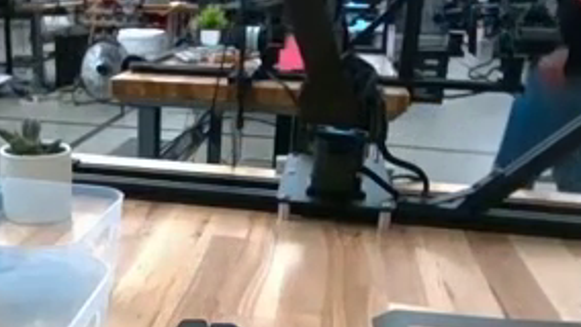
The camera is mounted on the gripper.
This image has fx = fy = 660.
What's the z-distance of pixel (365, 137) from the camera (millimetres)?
750
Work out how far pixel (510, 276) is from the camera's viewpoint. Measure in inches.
25.1
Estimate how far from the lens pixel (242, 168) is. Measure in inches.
33.6
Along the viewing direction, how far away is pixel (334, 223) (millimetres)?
746
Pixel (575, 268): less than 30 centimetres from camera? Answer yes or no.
No.
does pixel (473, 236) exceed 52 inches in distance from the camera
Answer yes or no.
No.
